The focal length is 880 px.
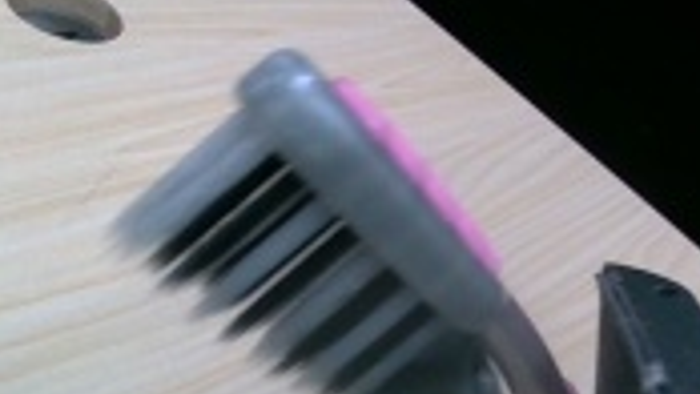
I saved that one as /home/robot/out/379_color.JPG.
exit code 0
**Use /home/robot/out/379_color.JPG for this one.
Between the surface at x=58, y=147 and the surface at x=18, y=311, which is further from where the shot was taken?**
That would be the surface at x=58, y=147.

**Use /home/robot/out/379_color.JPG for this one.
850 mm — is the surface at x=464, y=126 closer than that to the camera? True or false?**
True

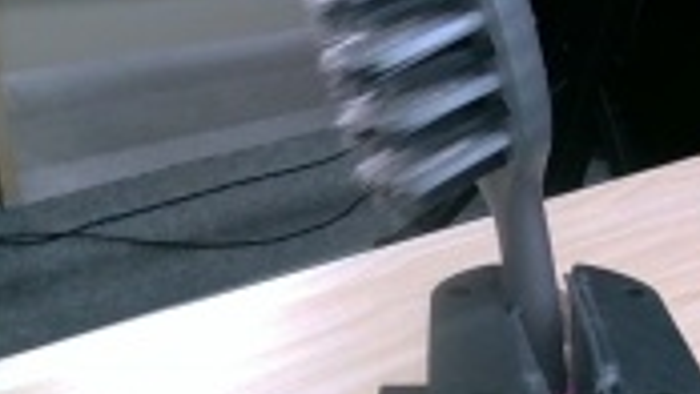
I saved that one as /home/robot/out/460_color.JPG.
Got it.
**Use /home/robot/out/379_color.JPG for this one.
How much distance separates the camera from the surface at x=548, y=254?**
Close to 433 mm.

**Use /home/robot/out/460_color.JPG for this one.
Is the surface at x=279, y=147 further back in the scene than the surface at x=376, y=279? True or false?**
True

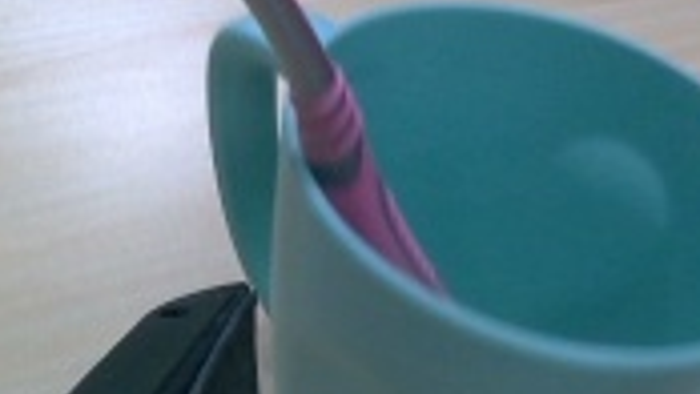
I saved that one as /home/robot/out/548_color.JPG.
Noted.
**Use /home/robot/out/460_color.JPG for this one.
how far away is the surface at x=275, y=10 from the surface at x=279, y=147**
Approximately 300 mm.

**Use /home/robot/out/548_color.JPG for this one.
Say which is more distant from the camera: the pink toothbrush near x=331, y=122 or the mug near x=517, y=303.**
I'd go with the mug.

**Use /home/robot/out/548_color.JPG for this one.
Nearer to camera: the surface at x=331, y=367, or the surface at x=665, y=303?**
I'd say the surface at x=331, y=367.

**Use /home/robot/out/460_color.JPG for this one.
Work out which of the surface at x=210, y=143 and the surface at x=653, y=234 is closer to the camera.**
The surface at x=653, y=234 is the nearer one.

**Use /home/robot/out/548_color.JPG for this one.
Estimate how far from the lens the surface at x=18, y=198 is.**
Roughly 253 mm from the viewpoint.

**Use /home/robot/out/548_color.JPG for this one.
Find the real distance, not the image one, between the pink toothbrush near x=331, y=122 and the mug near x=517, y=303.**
Best guess: 102 mm.

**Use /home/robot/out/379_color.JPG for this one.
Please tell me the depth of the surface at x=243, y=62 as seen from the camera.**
453 mm from the camera.

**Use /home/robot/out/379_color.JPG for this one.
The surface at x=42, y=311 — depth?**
285 mm.

